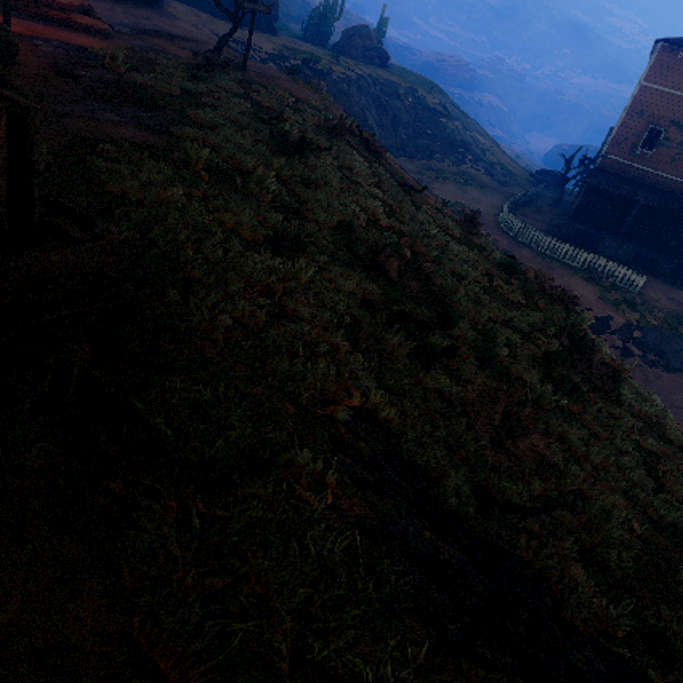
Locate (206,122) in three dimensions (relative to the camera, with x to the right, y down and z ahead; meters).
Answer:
(-2.58, -4.17, 9.40)

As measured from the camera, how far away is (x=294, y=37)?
49958mm

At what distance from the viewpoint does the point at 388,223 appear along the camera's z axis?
9.81 m

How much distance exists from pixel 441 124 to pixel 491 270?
38.5 metres

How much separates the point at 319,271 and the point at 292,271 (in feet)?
4.01

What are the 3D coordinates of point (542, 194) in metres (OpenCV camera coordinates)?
(17.57, -13.05, 45.26)

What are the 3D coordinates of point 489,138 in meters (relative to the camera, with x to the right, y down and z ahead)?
(15.23, -21.17, 52.78)

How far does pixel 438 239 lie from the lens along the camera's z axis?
35.6ft

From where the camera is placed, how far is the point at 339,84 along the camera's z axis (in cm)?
3718

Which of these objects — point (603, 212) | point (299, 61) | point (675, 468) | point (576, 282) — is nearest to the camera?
point (675, 468)

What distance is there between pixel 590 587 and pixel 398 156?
130 feet

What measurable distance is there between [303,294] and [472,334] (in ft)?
9.84

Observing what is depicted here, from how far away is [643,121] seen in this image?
29007mm

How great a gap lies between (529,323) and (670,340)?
19.5m

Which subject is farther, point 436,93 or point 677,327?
point 436,93

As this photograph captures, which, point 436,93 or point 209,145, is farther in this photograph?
point 436,93

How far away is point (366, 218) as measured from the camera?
30.5 ft

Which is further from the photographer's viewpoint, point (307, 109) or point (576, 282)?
point (576, 282)

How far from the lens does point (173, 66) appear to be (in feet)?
45.0

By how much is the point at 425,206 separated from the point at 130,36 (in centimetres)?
1282

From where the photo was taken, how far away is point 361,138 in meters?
15.7

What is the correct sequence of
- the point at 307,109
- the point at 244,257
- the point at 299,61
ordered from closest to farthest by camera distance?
the point at 244,257, the point at 307,109, the point at 299,61

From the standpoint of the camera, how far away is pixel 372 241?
26.1 feet
